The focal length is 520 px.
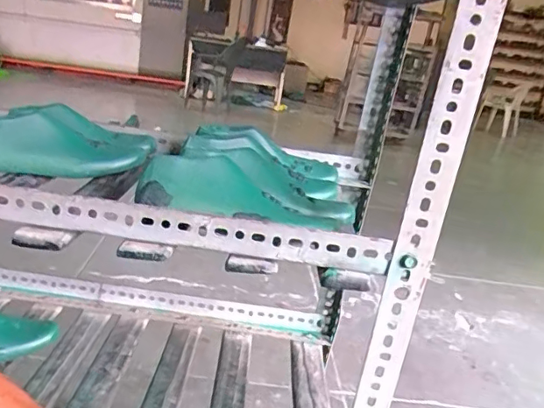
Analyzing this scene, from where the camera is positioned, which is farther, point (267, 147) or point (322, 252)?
point (267, 147)

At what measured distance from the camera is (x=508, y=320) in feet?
6.860

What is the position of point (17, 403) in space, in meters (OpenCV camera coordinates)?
(-0.171, 0.134, 0.341)

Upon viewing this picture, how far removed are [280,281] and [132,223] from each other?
1.621 m

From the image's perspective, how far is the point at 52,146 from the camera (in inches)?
27.87

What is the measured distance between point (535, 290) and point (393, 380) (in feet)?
7.051

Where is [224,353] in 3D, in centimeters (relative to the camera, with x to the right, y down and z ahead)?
(-8.3, 26.0, 90.7)

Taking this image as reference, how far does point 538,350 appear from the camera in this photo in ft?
6.220

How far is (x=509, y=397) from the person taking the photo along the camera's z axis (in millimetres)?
1612

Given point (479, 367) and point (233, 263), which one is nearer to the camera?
point (233, 263)

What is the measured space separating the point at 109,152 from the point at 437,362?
4.531ft

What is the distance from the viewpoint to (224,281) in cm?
203.9

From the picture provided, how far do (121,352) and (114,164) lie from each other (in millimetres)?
328

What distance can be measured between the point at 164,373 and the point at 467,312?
5.242 ft

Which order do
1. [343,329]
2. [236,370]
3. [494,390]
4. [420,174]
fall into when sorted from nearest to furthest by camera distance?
[420,174] → [236,370] → [494,390] → [343,329]

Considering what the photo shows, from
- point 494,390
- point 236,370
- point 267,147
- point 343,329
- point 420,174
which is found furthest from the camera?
point 343,329

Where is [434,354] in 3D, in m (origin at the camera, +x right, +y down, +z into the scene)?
(0.539, 0.501, 1.784)

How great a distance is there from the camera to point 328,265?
1.779 feet

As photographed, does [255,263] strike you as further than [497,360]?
No

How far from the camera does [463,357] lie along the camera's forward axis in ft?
5.854

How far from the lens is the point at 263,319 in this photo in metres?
0.989

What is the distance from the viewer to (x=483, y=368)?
1.740 metres

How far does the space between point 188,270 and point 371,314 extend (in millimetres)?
724
